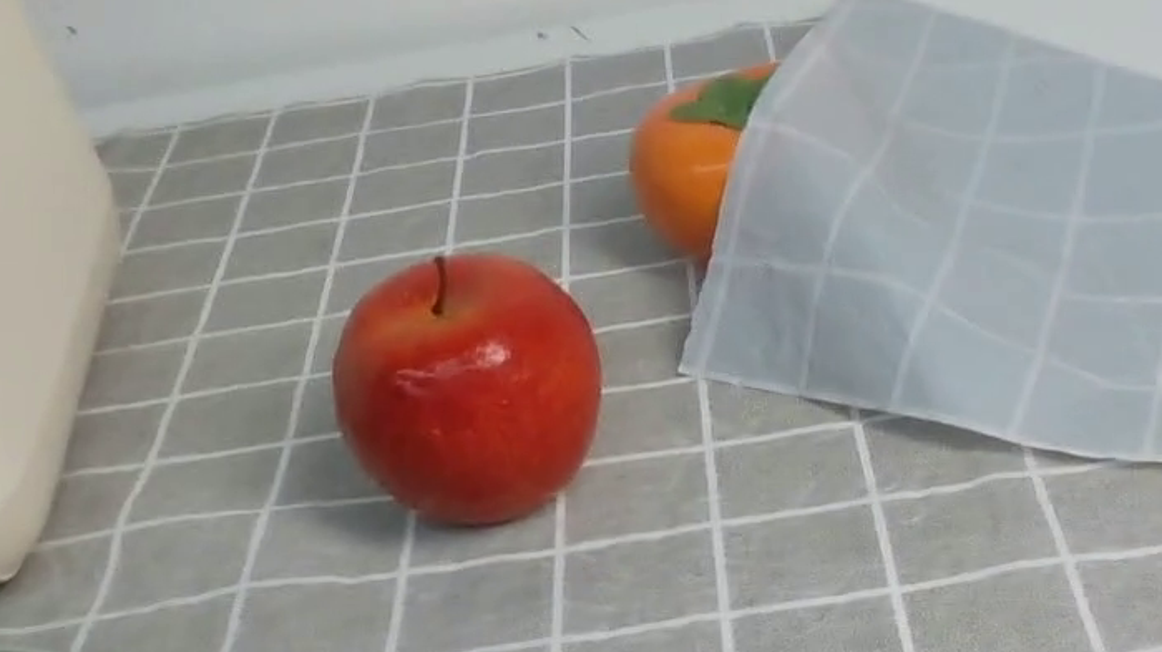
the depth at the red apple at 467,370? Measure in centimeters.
43.0
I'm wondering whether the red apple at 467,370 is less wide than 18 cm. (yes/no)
yes
